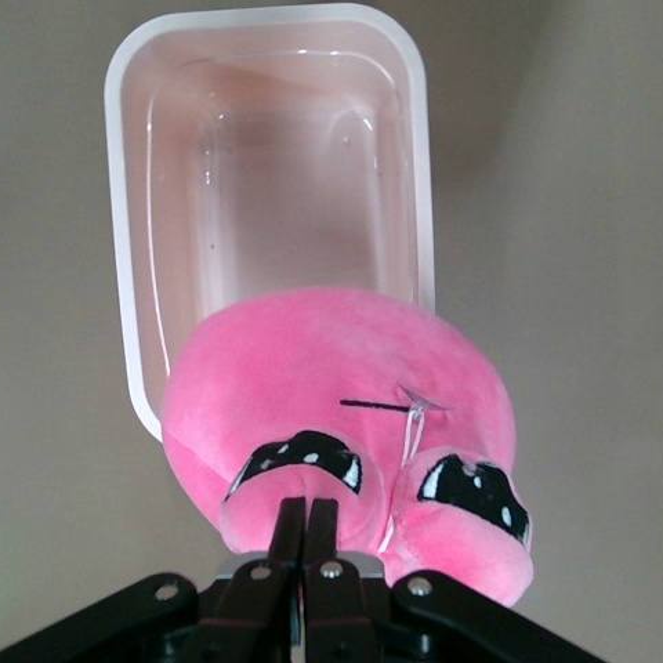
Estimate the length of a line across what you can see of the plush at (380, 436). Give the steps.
Physical span ≈ 14.2 cm
Edge pixels: (166, 395), (512, 462)
Span in the image = √((512 - 166)² + (462 - 395)²) = 352 px
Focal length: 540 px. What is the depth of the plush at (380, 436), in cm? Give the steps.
Depth = focal length × physical span / span in the image = 540 × 14.2 / 352 = 21.8 cm
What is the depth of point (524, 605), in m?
0.57
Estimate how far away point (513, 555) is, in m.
0.16
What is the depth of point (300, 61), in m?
0.45
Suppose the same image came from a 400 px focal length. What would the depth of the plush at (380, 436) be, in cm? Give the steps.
Depth = focal length × physical span / span in the image = 400 × 14.2 / 352 = 16.1 cm
